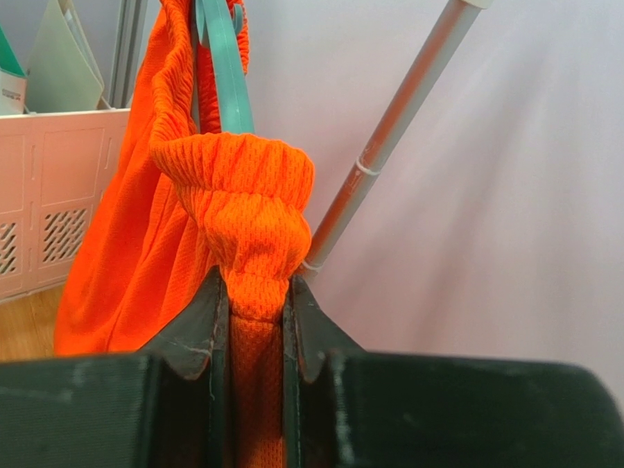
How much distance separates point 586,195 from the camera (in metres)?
0.322

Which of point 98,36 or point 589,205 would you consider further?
point 98,36

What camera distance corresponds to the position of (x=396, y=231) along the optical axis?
0.438m

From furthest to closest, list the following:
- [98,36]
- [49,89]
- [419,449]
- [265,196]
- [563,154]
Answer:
1. [98,36]
2. [49,89]
3. [563,154]
4. [265,196]
5. [419,449]

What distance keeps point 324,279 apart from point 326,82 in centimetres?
21.5

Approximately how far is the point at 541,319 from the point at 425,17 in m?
0.256

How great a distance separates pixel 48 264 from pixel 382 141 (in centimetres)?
45.6

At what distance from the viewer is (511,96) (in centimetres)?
34.4

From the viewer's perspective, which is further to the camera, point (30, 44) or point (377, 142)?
point (30, 44)

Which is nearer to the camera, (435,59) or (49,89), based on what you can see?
(435,59)

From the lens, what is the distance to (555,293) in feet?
1.141

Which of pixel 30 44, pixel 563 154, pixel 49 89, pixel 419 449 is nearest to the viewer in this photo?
pixel 419 449

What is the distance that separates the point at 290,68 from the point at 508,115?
0.803ft

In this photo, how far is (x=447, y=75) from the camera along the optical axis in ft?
1.228

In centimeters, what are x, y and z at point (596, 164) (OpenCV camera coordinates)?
(18.7, -4.6, 31.4)

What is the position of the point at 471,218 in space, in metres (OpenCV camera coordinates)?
(0.130, -0.013, 0.382)

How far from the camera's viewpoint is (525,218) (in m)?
0.352

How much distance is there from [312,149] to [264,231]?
1.290ft

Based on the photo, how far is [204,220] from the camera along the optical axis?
0.120 meters

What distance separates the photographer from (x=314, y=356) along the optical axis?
8.0 centimetres

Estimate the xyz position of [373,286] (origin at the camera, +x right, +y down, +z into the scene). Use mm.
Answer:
(62, 54, 470)

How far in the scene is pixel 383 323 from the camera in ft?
1.545

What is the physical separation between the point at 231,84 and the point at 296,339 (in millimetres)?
88
